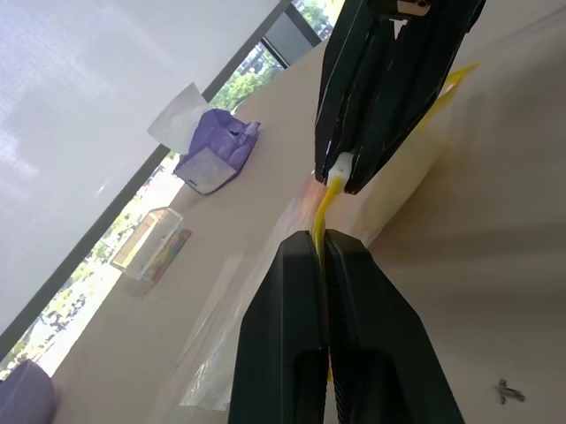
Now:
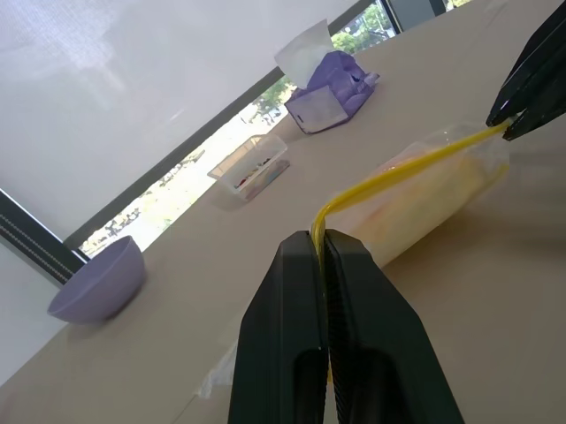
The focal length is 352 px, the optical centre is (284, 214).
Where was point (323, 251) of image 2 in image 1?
on the gripper
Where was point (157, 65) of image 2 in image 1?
[55, 152]
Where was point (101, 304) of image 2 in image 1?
out of view
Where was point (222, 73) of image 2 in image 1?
[128, 143]
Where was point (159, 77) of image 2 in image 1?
[60, 163]
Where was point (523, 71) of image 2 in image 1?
moved
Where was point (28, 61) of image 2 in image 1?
out of view
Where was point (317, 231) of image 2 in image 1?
on the gripper
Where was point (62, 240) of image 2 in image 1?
out of view
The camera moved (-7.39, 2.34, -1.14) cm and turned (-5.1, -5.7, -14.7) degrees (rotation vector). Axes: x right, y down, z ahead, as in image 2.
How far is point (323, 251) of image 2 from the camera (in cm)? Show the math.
Match in image 1: it moves with the camera, so can't triangulate
Estimated depth ~ 8.9 cm
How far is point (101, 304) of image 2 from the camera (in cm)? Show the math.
Match in image 1: out of view, so can't triangulate
Estimated depth ~ 41.7 cm
